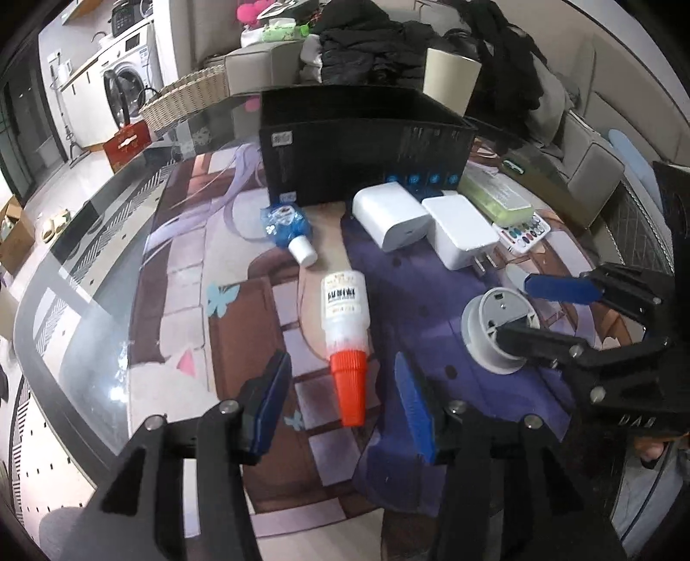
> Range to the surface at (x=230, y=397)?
125 mm
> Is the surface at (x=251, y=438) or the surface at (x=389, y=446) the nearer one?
the surface at (x=251, y=438)
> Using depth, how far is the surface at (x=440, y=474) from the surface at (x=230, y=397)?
120 mm
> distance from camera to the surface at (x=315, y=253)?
169 mm
